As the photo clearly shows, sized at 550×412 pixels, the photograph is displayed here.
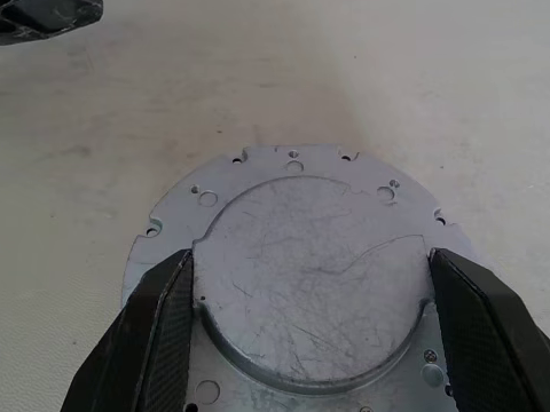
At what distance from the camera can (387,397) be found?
0.09m

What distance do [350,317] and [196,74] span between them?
0.13 meters

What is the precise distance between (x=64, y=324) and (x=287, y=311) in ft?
0.22

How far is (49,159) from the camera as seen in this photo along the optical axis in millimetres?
156

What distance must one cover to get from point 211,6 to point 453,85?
0.12 m

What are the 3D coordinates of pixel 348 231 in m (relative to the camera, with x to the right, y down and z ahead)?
(0.018, 0.006, 0.110)

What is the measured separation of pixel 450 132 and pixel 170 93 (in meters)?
0.11

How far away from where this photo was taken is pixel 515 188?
16.1 cm

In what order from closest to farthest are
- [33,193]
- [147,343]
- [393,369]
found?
1. [147,343]
2. [393,369]
3. [33,193]

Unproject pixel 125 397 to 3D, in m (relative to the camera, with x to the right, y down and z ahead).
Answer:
(-0.021, 0.028, 0.064)

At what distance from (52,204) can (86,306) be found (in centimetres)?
3.9

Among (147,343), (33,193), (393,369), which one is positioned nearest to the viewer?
(147,343)

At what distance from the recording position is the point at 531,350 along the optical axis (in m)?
0.07

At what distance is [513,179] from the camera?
0.538ft

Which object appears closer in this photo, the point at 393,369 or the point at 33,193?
the point at 393,369

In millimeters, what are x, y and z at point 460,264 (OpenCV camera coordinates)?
(38, 12, 93)

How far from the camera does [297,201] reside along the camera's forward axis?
0.376ft

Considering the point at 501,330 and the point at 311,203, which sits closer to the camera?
the point at 501,330

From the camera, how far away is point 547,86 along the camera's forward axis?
0.653 feet

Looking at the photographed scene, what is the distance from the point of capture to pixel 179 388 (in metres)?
0.08

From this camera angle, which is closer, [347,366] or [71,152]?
[347,366]

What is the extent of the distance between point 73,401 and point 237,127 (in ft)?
0.41

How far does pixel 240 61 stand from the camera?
0.20 meters
